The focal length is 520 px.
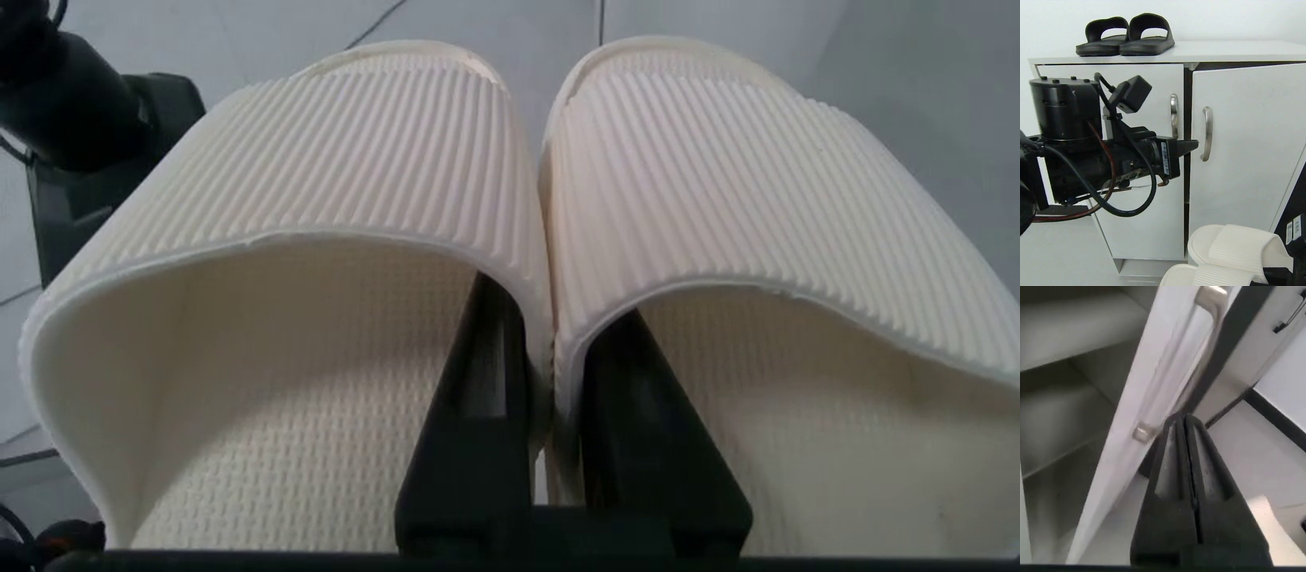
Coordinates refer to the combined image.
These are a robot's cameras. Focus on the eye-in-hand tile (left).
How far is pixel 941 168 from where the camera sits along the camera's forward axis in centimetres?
32.6

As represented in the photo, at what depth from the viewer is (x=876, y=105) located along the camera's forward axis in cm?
35.7

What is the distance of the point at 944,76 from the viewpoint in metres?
0.35

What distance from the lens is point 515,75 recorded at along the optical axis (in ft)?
2.93

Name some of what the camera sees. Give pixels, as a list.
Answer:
- white slippers [685,175]

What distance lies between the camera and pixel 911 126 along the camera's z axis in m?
0.34

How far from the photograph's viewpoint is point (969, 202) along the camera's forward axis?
0.31 meters
